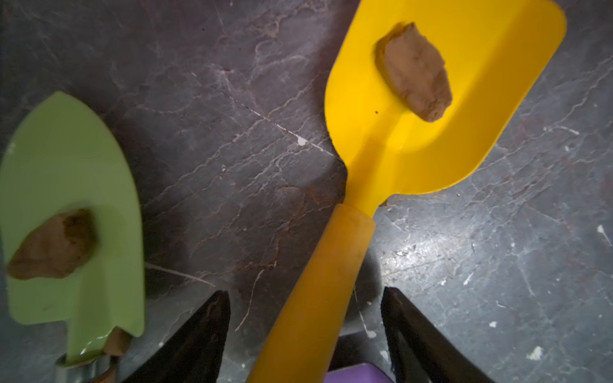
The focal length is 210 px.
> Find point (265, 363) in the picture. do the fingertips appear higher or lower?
In the picture, the fingertips appear higher than point (265, 363).
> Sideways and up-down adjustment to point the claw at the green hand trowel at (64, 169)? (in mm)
About 103 millimetres left and 52 millimetres up.
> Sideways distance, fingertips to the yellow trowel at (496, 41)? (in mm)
80 millimetres right, approximately.
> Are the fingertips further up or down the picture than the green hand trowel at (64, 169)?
The fingertips are further down in the picture.
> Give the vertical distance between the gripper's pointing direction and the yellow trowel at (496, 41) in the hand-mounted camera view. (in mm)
97 millimetres up in the tool frame.
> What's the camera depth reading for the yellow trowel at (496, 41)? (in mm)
The camera is 89 millimetres from the yellow trowel at (496, 41).
